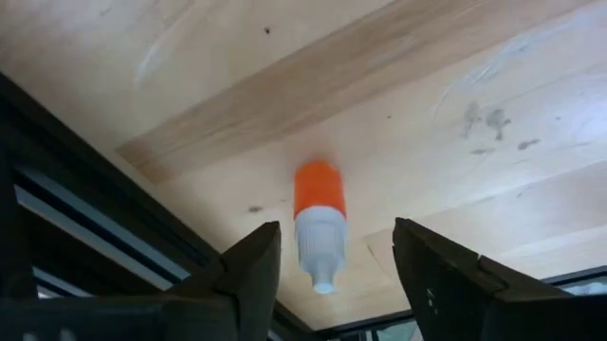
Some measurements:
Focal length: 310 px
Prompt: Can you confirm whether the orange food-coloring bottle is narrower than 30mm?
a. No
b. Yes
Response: b. Yes

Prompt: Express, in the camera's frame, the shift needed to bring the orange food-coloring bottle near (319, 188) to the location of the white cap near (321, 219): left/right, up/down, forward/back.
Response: Right: 0mm, down: 10mm, back: 8mm.

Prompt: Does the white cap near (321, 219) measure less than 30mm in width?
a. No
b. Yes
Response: b. Yes

